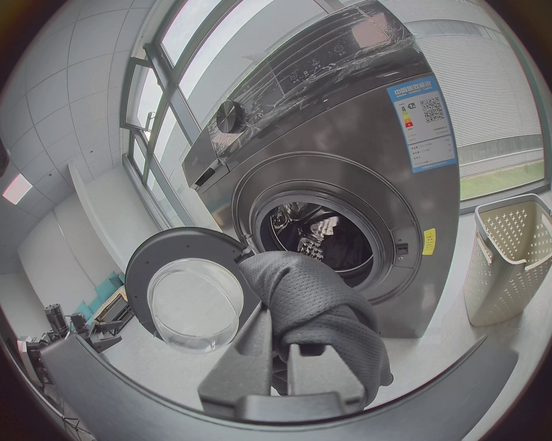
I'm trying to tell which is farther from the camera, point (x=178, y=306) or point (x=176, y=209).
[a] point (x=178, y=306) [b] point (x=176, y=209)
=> [b]
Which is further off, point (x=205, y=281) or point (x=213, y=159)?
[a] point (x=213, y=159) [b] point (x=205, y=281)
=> [b]
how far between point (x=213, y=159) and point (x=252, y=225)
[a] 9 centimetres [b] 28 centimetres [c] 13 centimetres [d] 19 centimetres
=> [d]
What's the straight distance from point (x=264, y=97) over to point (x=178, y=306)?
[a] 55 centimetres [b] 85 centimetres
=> [a]
